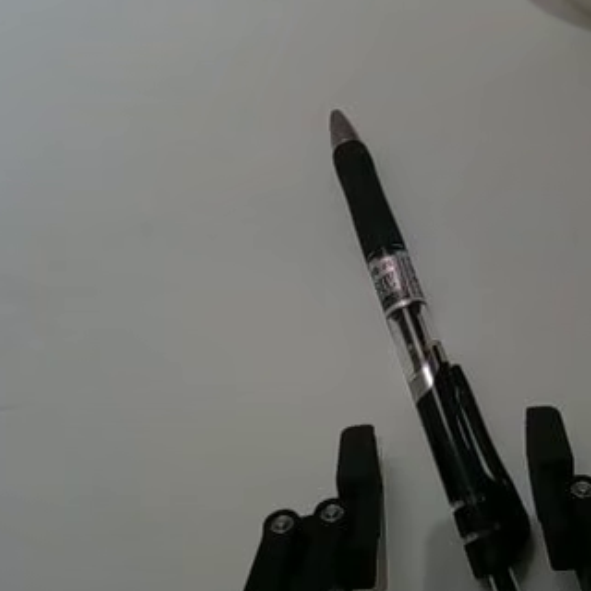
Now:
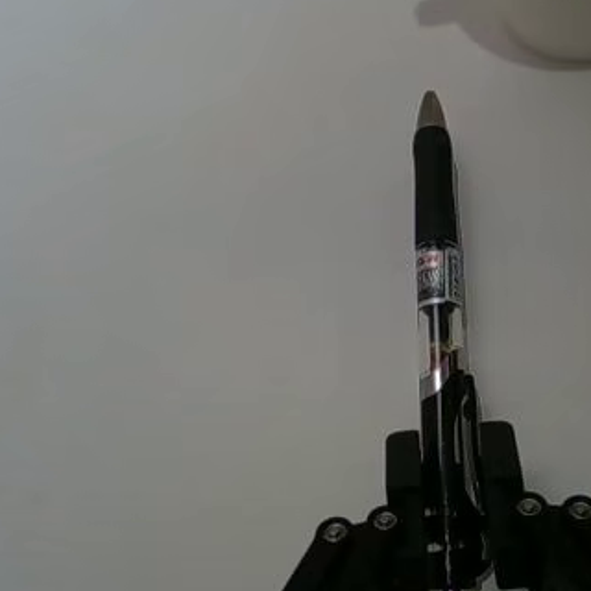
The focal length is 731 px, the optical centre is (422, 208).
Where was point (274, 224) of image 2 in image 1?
[308, 167]
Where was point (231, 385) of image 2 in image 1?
[256, 328]
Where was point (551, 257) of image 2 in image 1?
out of view
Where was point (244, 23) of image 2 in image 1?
out of view
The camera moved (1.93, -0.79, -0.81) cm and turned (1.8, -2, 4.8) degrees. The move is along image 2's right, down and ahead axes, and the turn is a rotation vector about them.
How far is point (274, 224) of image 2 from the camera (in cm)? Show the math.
Match in image 1: (308, 167)
Lens distortion: small
Without the rotation = (308, 167) rotated by (-1.8, 2, -4.8) degrees = (332, 199)
Parallax in x = 332 - 274 = 58 px
Pixels from centre = 332 - 422 = -90 px
Depth = (focal length * move right - pixels from centre * move ahead) / parallax = (731 * 1.93 - (-90) * (-0.81)) / 58 = (1410.83 - 72.9) / 58 = 1337.93 / 58 = 23.1 cm
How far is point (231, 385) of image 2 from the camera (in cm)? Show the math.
Match in image 1: (256, 328)
Lens distortion: small
Without the rotation = (256, 328) rotated by (-1.8, 2, -4.8) degrees = (293, 363)
Parallax in x = 293 - 231 = 62 px
Pixels from centre = 293 - 422 = -129 px
Depth = (focal length * move right - pixels from centre * move ahead) / parallax = (731 * 1.93 - (-129) * (-0.81)) / 62 = (1410.83 - 104.49) / 62 = 1306.34 / 62 = 21.1 cm
